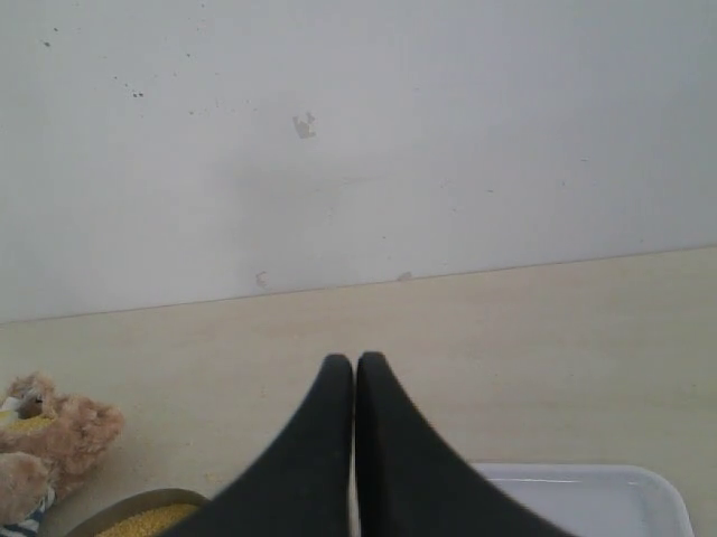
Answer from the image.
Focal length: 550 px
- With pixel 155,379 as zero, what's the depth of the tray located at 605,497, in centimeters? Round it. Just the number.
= -29
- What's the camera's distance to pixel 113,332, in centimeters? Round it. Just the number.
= 82
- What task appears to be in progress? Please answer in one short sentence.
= A gripper appears to be positioned over a tabletop to handle the items on it, although the exact task is unclear.
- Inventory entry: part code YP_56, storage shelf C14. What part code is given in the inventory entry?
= Part code YP_56
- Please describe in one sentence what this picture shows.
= The picture shows a pale wooden surface against a scuffed white wall, with a fluffy pinkish-brown object at the left, a round container of yellow-orange grain-like material, a white tray, and dark gripper fingers in the foreground.
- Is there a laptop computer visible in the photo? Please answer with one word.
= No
